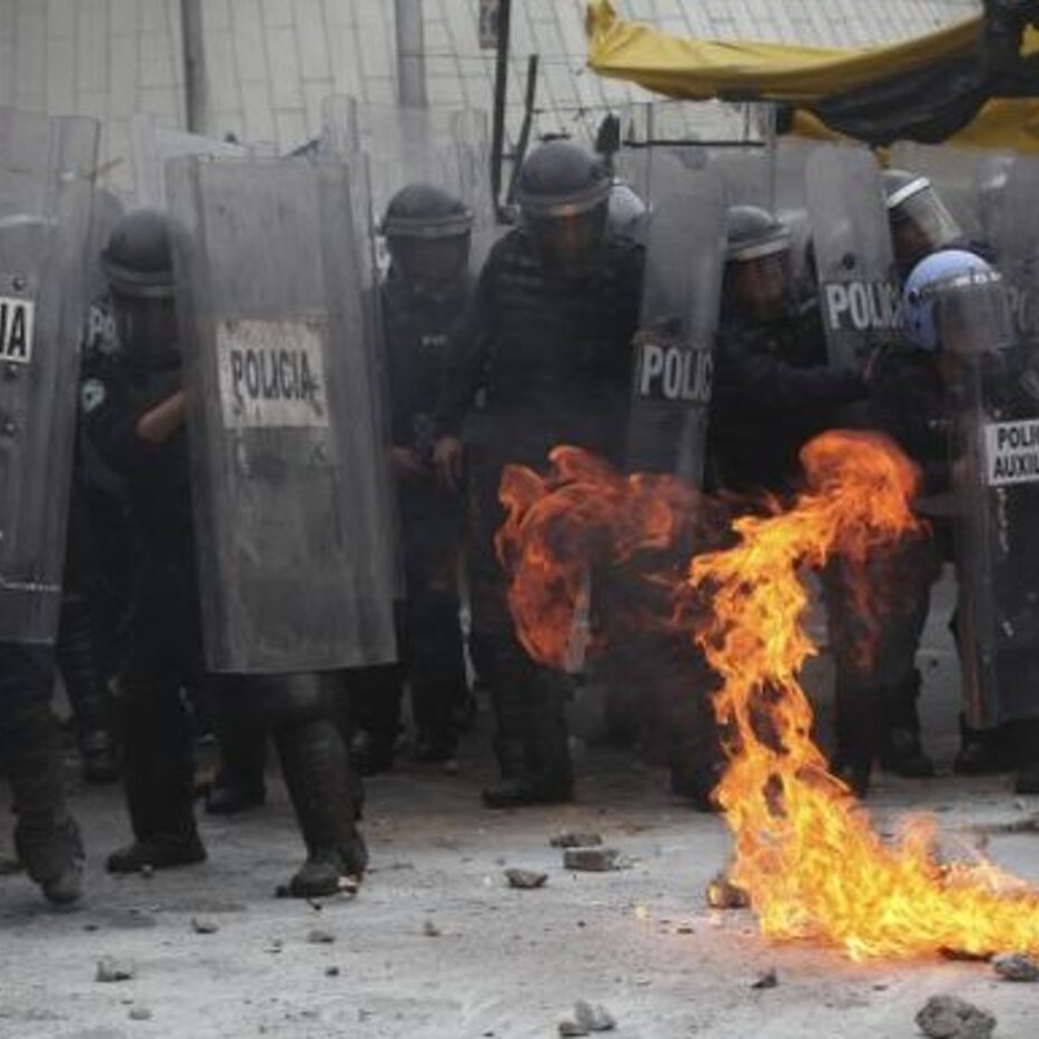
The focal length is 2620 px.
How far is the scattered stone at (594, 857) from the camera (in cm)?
718.0
